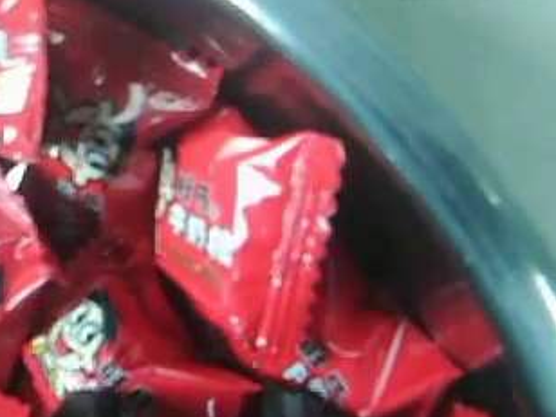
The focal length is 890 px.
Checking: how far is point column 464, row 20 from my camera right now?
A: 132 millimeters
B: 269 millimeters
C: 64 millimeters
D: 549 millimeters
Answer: A: 132 millimeters
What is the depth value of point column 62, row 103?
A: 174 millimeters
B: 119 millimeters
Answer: B: 119 millimeters
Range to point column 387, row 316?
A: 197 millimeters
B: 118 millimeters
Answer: B: 118 millimeters
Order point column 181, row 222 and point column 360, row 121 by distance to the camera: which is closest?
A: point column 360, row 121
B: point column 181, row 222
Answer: A: point column 360, row 121
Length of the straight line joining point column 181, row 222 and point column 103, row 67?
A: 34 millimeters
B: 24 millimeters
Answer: B: 24 millimeters
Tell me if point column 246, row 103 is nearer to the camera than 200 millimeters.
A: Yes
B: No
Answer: A: Yes
